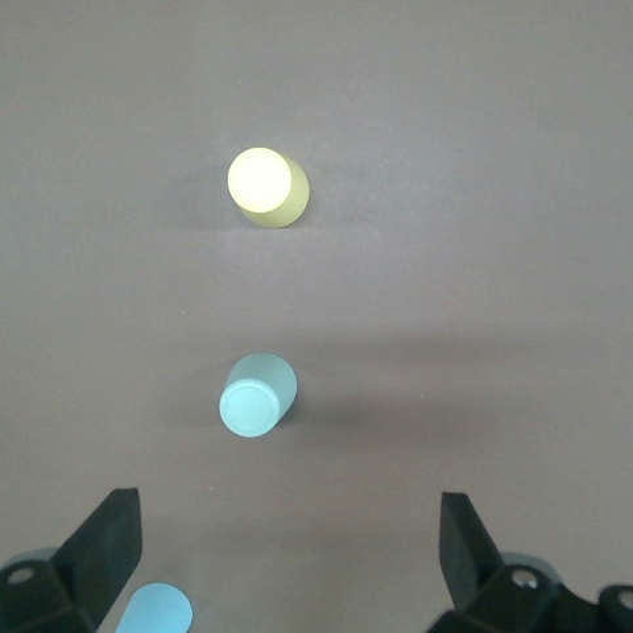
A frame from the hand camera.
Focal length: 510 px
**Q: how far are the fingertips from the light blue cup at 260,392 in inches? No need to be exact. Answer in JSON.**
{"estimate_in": 12}

